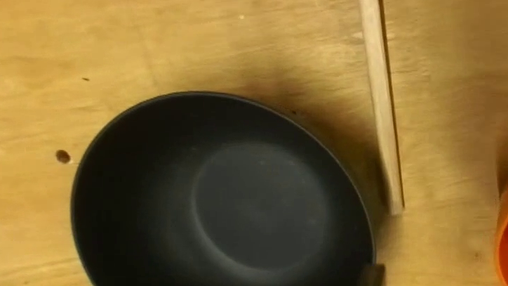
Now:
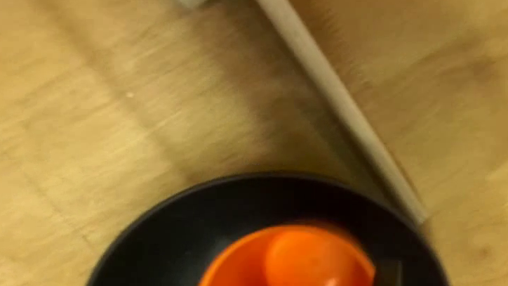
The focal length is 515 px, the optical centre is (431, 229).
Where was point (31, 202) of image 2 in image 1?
[139, 71]
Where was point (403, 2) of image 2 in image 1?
[480, 22]
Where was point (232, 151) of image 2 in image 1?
[301, 90]
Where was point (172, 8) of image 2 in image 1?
out of view
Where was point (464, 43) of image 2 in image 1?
out of view
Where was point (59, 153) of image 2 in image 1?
[174, 42]
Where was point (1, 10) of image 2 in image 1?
out of view
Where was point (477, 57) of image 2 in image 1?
out of view
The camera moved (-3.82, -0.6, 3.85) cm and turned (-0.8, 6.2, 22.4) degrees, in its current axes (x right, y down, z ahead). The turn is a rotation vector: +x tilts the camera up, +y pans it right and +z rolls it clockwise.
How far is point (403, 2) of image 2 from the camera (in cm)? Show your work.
Match in image 1: (480, 22)
Lens distortion: small
With the camera's turn undone = (480, 22) rotated by (0.8, -6.2, -22.4) degrees = (341, 21)
Parallax in x = 341 − 403 = -62 px
Pixels from centre = 341 − 431 = -90 px
Depth = (focal length × move right − pixels from centre × move ahead) ÷ parallax = (515 × (-3.82) − (-90) × 3.85) ÷ (-62) = (-1967.3 − (-346.5)) ÷ (-62) = -1620.8 ÷ (-62) = 26.1 cm
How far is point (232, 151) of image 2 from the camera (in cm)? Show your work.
Match in image 1: (301, 90)
Lens distortion: small
With the camera's turn undone = (301, 90) rotated by (0.8, -6.2, -22.4) degrees = (193, 151)
Parallax in x = 193 − 232 = -39 px
Pixels from centre = 193 − 431 = -238 px
Depth = (focal length × move right − pixels from centre × move ahead) ÷ parallax = (515 × (-3.82) − (-238) × 3.85) ÷ (-39) = (-1967.3 − (-916.3)) ÷ (-39) = -1051 ÷ (-39) = 26.9 cm
